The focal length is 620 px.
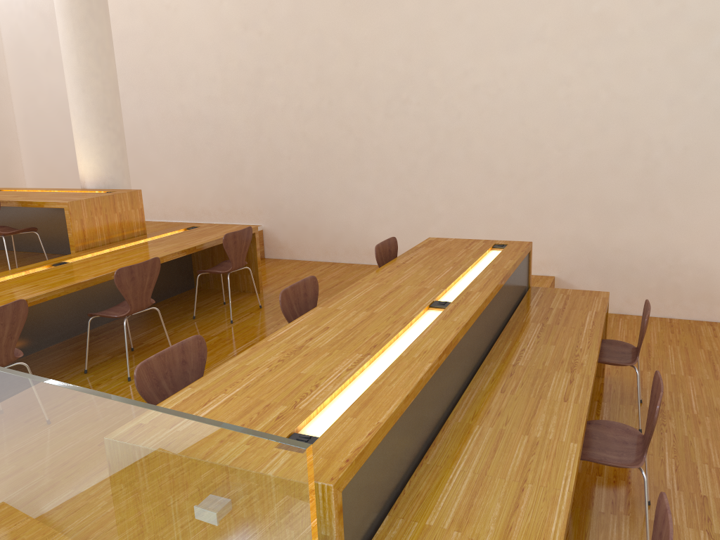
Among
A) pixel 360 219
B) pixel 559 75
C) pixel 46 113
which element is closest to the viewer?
pixel 559 75

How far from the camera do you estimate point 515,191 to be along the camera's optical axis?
18.9 ft

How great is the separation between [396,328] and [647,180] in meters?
3.57

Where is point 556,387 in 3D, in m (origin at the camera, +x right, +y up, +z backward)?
(0.88, -0.53, -2.80)

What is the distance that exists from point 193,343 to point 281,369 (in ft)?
1.27

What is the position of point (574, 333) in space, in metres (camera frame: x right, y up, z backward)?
(1.19, -0.35, -3.46)

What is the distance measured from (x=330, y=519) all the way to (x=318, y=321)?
131 cm

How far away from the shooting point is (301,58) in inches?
248

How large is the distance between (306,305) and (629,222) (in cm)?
345

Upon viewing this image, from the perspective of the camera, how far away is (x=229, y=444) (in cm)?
155

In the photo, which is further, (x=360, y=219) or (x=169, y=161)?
(x=169, y=161)

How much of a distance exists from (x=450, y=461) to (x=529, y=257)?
2.44 meters

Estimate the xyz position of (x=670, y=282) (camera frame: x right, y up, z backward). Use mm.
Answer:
(2687, -107, -5398)

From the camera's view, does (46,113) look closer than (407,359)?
No

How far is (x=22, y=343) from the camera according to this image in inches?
167

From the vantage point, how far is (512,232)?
5847 millimetres

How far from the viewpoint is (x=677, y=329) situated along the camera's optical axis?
5179mm

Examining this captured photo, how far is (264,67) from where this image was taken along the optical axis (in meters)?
6.49

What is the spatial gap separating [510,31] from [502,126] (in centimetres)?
81

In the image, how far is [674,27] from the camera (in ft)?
16.2

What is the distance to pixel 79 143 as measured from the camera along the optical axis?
545cm

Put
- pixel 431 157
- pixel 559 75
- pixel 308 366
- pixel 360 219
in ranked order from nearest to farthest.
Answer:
pixel 308 366 → pixel 559 75 → pixel 431 157 → pixel 360 219

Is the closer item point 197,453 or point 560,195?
point 197,453
